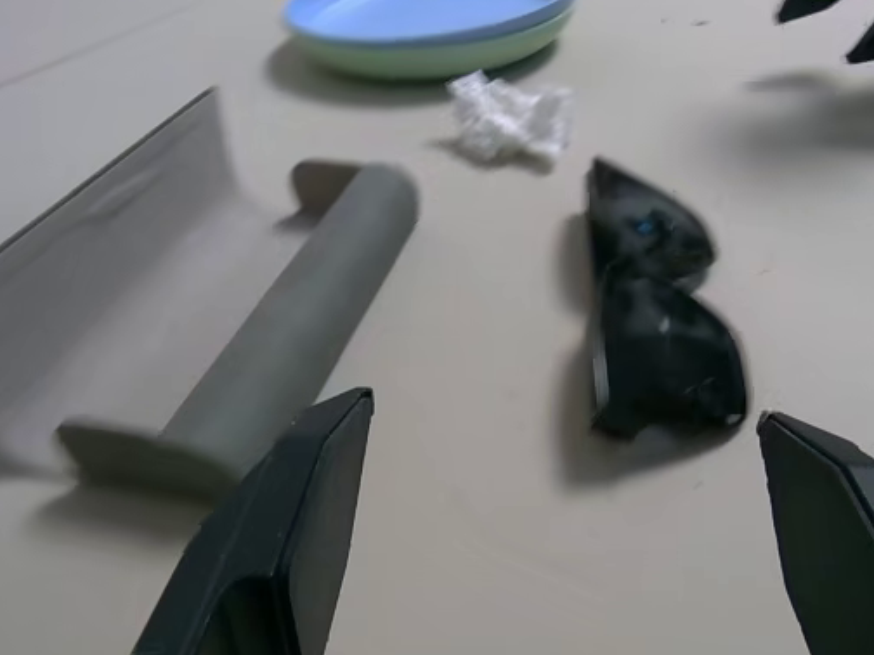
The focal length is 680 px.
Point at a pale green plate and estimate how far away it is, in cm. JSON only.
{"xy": [470, 49], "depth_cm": 38.8}
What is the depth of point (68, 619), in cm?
17.1
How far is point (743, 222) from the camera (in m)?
0.293
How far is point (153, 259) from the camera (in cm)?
25.3
